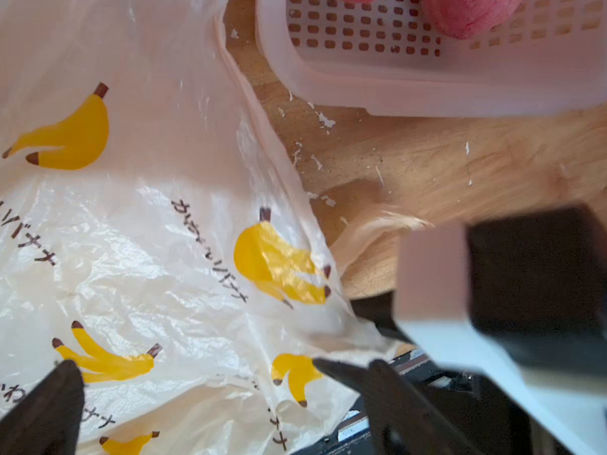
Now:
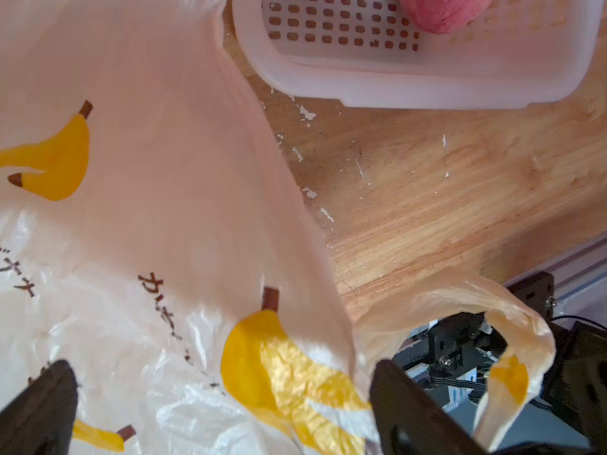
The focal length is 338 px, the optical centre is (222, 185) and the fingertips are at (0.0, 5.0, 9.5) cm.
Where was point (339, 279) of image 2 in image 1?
[358, 288]
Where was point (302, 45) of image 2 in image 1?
[322, 52]
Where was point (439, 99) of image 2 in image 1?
[463, 106]
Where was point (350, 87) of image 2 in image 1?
[371, 94]
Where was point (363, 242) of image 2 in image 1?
[384, 251]
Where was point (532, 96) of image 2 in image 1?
[567, 102]
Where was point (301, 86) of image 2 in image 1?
[321, 92]
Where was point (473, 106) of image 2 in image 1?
[499, 113]
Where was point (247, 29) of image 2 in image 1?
[268, 37]
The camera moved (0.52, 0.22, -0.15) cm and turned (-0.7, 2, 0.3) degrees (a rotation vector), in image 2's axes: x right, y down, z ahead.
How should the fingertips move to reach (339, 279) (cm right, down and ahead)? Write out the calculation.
Same point in image 1: (358, 288)
Lens distortion: small
Corrected for the turn = (358, 288) rotated by (0.7, -2, -0.3) degrees = (345, 282)
Parallax in x = 345 − 339 = 6 px, too small to triangulate
Depth ≈ 32.4 cm
Right of the camera ≈ 11.2 cm
Down from the camera ≈ 8.5 cm
Offset = (right, down, depth) − fingertips = (11.2, 8.5, 32.4) − (0.0, 5.0, 9.5) = (11.2, 3.5, 22.9) cm
Between the fingers? no
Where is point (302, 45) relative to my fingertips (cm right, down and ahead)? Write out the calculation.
Same point in image 1: (322, 52)
Lens distortion: small
Corrected for the turn = (322, 52) rotated by (0.7, -2, -0.3) degrees = (309, 48)
Parallax in x = 309 − 302 = 7 px, too small to triangulate
Depth ≈ 26.8 cm
Right of the camera ≈ 6.3 cm
Down from the camera ≈ -10.4 cm
Offset = (right, down, depth) − fingertips = (6.3, -10.4, 26.8) − (0.0, 5.0, 9.5) = (6.3, -15.4, 17.3) cm
Between the fingers? no
